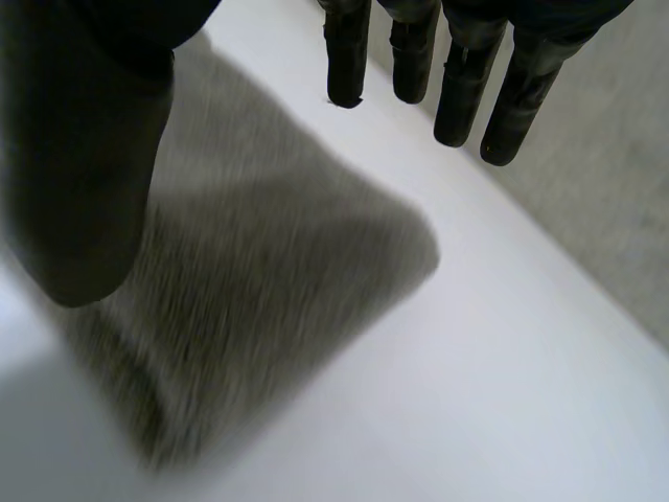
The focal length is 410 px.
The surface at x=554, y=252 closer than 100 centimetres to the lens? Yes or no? yes
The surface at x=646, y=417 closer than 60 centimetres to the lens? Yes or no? yes
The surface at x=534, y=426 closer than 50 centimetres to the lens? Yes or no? yes
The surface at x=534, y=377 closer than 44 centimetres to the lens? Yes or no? yes
